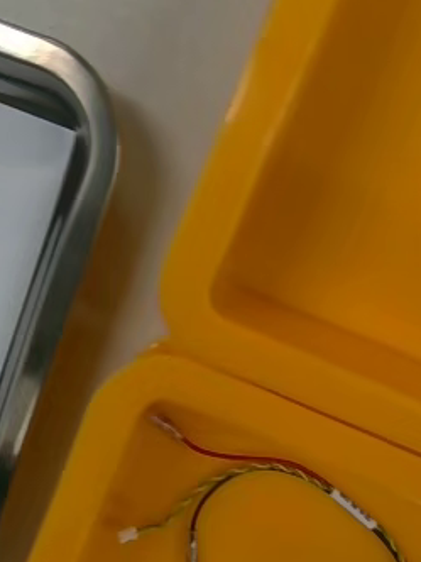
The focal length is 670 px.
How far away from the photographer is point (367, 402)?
212mm

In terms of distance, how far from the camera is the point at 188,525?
0.285 meters

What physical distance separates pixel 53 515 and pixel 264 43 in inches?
6.40

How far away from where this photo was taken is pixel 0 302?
10.78 inches

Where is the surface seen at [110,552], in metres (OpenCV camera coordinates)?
(-0.044, 0.122, 0.287)

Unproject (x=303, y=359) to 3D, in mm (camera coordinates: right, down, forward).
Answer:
(29, 25, 210)

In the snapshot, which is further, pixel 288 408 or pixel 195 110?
pixel 195 110

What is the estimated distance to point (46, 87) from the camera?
254 millimetres

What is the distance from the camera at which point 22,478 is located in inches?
11.27

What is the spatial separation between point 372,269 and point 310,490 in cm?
9.5

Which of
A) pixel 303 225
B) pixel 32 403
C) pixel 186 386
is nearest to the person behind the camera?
pixel 186 386

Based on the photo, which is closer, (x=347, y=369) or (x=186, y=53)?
(x=347, y=369)

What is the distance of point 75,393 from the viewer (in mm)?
282

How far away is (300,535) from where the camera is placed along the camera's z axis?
0.933 ft

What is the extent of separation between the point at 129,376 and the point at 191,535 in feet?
0.354

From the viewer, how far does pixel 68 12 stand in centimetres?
26.5

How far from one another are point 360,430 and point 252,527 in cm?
9.7

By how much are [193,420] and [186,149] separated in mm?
110

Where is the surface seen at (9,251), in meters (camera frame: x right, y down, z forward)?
(-0.083, -0.012, 0.272)

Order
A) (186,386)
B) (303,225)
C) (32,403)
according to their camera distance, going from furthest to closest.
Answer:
1. (303,225)
2. (32,403)
3. (186,386)

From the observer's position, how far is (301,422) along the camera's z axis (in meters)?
0.212

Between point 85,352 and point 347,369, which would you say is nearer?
point 347,369
